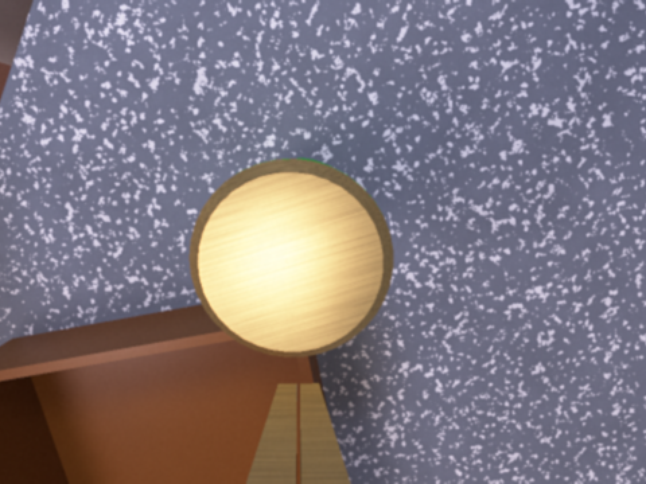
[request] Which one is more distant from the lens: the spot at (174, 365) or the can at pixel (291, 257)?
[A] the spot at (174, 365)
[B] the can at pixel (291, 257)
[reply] [A]
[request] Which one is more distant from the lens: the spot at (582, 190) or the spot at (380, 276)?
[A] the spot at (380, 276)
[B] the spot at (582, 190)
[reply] [B]
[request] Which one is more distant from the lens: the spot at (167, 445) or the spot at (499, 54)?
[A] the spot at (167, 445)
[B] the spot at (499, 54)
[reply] [A]
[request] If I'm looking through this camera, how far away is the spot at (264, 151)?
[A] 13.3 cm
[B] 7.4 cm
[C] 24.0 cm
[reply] [C]
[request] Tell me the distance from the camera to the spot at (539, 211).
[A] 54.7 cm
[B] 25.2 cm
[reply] [B]
